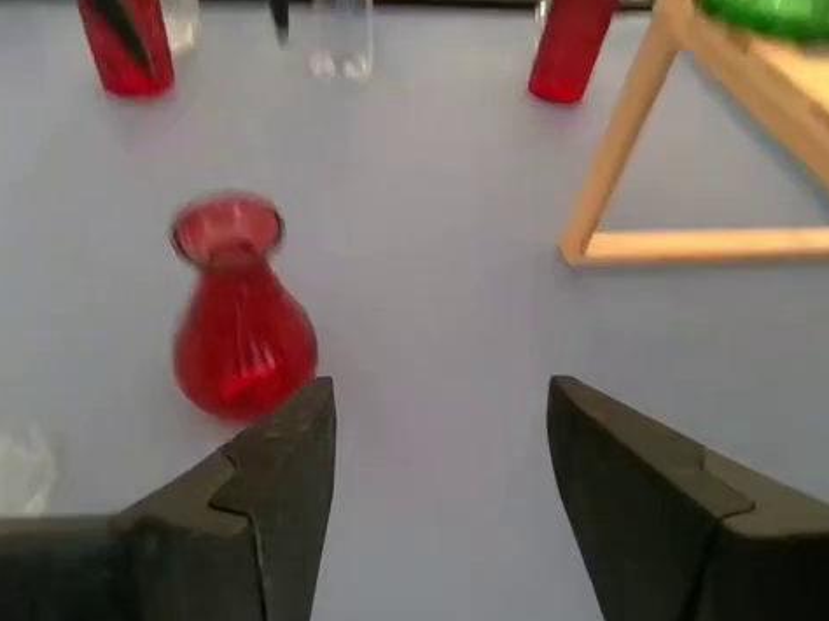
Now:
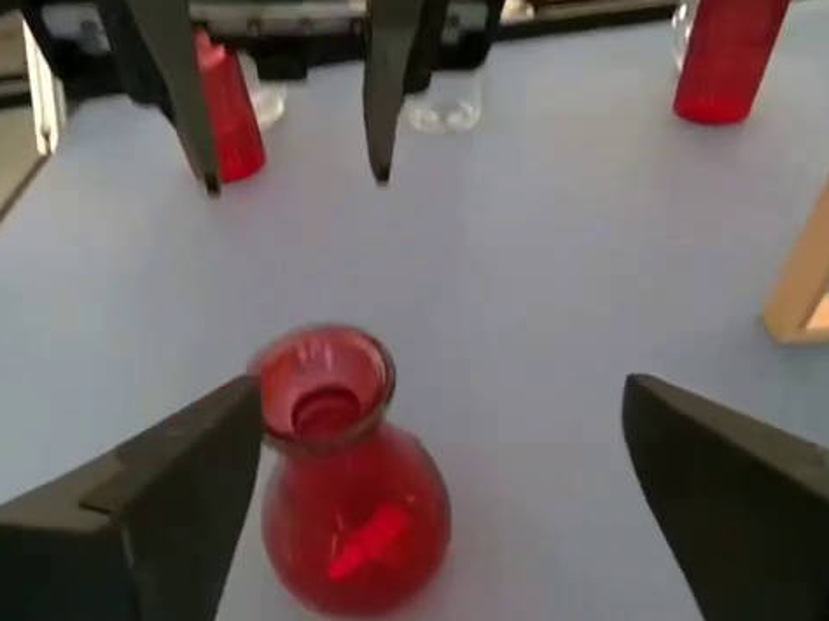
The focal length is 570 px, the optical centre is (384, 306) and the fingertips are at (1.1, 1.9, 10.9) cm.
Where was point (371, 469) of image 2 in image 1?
[262, 299]
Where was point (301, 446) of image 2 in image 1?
[212, 269]
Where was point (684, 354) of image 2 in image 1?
[501, 269]
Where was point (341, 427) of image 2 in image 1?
[242, 258]
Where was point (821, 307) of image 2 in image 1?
[593, 240]
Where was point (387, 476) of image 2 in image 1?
[273, 308]
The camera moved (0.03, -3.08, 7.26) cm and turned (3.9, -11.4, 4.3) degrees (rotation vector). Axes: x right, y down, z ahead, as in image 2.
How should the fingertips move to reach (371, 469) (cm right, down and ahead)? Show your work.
In image 1: (262, 299)
Lens distortion: small
With the camera's turn undone = (262, 299) rotated by (-3.9, 11.4, -4.3) degrees = (378, 342)
Parallax in y = 342 − 469 = -127 px
Pixels from centre = 342 − 306 = 36 px
Depth = (focal length × move down − pixels from centre × move ahead) ÷ parallax = (570 × (-3.08) − 36 × 7.26) ÷ (-127) = (-1755.6 − 261.36) ÷ (-127) = -2016.96 ÷ (-127) = 15.9 cm
Right of the camera = (x − centre x) × depth ÷ focal length = (371 − 384) × 15.9 ÷ 570 = -0.4 cm
Down from the camera = (y − centre y) × depth ÷ focal length = (469 − 306) × 15.9 ÷ 570 = 4.5 cm
Offset = (right, down, depth) − fingertips = (-0.4, 4.5, 15.9) − (1.1, 1.9, 10.9) = (-1.5, 2.6, 5.0) cm
Would the fingertips close on that exact spot? no
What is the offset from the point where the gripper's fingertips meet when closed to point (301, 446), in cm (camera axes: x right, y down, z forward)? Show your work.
In image 1: (212, 269)
Lens distortion: small
With the camera's turn undone = (212, 269) rotated by (-3.9, 11.4, -4.3) degrees = (330, 317)
Parallax in y = 317 − 446 = -129 px
Pixels from centre = 317 − 306 = 11 px
Depth = (focal length × move down − pixels from centre × move ahead) ÷ parallax = (570 × (-3.08) − 11 × 7.26) ÷ (-129) = (-1755.6 − 79.86) ÷ (-129) = -1835.46 ÷ (-129) = 14.2 cm
Right of the camera = (x − centre x) × depth ÷ focal length = (301 − 384) × 14.2 ÷ 570 = -2.1 cm
Down from the camera = (y − centre y) × depth ÷ focal length = (446 − 306) × 14.2 ÷ 570 = 3.5 cm
Offset = (right, down, depth) − fingertips = (-2.1, 3.5, 14.2) − (1.1, 1.9, 10.9) = (-3.2, 1.6, 3.3) cm
Would the fingertips close on that exact spot? no
